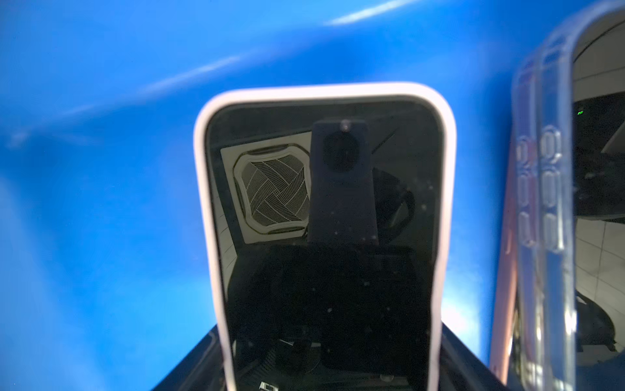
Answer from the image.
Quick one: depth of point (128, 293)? 12.2 centimeters
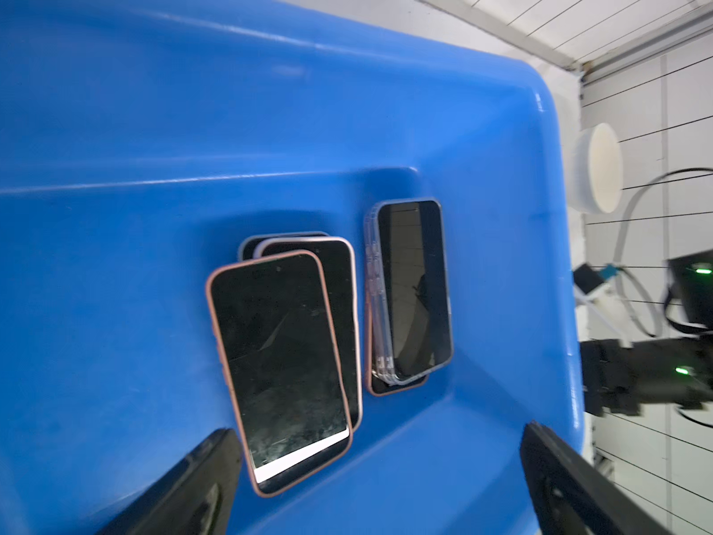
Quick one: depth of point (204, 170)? 19.8 centimeters
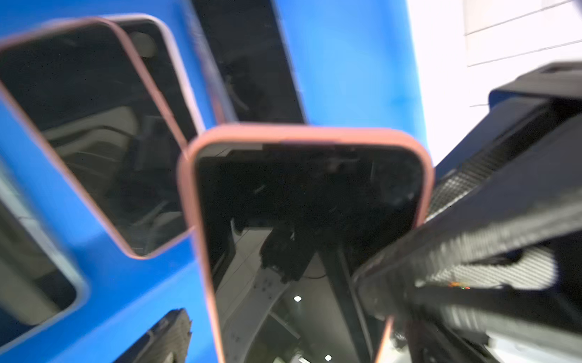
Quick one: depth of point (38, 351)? 17.5 centimeters
